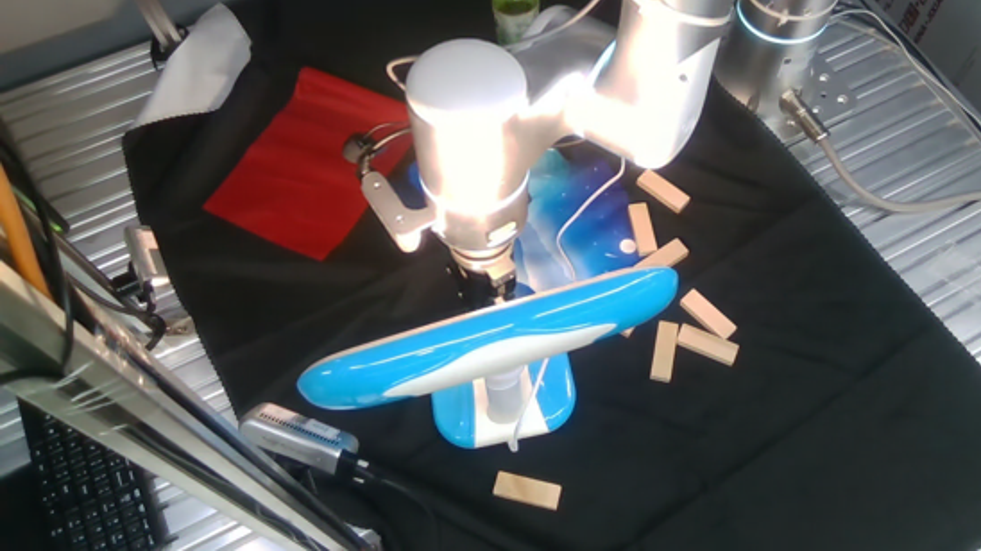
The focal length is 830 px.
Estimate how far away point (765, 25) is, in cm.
107.5
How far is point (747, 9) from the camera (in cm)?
108.4
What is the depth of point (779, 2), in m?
1.03
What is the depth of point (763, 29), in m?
1.08
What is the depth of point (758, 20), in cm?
107.7
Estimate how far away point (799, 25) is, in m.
1.06
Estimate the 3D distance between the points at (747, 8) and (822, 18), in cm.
9.7
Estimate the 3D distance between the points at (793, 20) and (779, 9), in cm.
2.5
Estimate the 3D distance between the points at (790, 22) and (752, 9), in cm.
5.2
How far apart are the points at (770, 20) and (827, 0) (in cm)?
7.3
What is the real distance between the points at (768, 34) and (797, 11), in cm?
5.6
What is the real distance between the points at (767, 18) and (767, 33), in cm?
2.4
